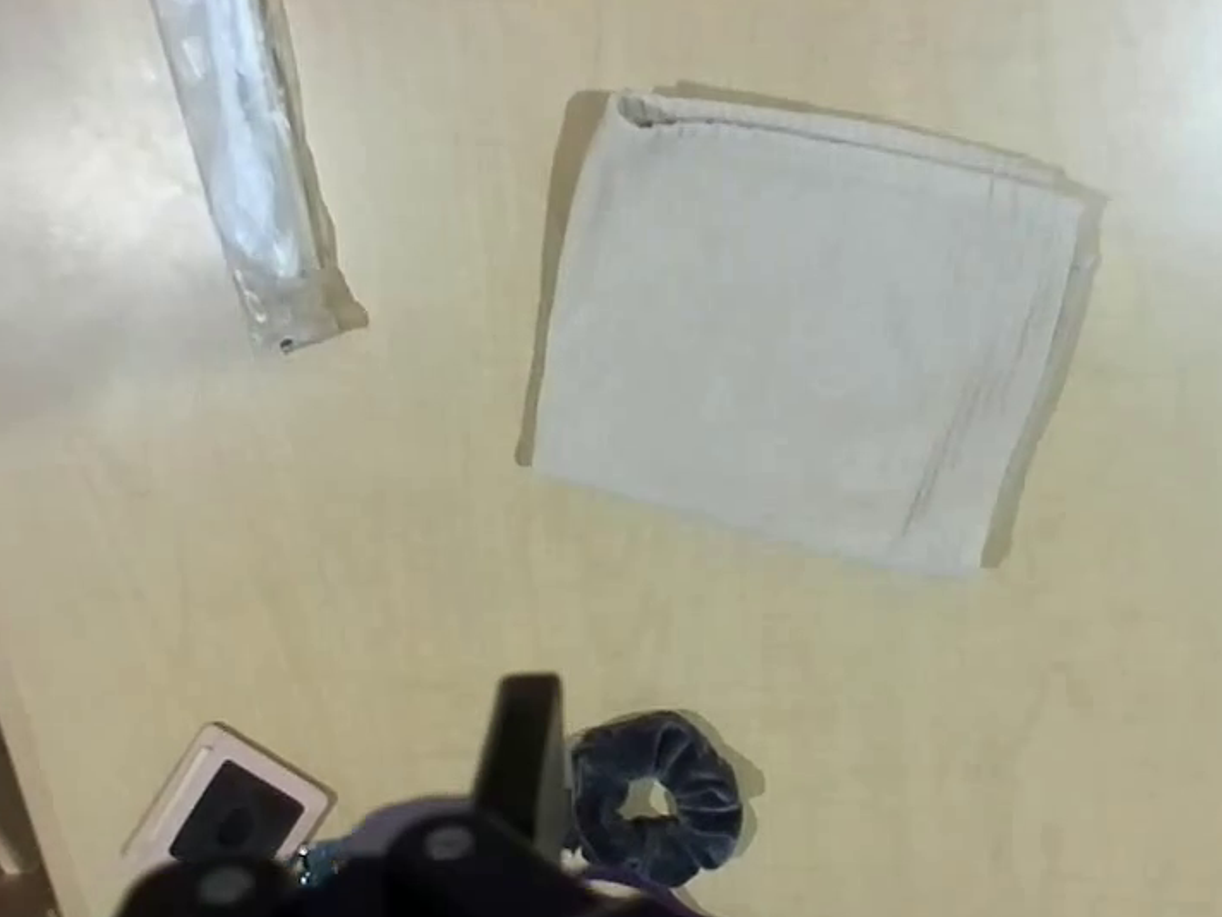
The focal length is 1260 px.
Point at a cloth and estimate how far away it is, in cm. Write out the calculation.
Pixel: (810, 332)
Endpoints: (539, 261), (1061, 387)
Apparent span = √((1061 − 539)² + (387 − 261)²) = 537 px
True span ≈ 24.8 cm
Depth = focal length × true span / apparent span = 1260 × 24.8 / 537 = 58.2 cm
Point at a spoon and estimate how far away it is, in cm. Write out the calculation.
Pixel: (242, 153)
Endpoints: (200, 172), (307, 143)
Apparent span = √((307 − 200)² + (172 − 143)²) = 111 px
True span ≈ 5.2 cm
Depth = focal length × true span / apparent span = 1260 × 5.2 / 111 = 59.0 cm
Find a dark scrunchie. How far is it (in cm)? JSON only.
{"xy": [654, 801], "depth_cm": 69.4}
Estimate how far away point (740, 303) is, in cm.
57.3
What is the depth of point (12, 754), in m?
0.726
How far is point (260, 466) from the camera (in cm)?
64.2
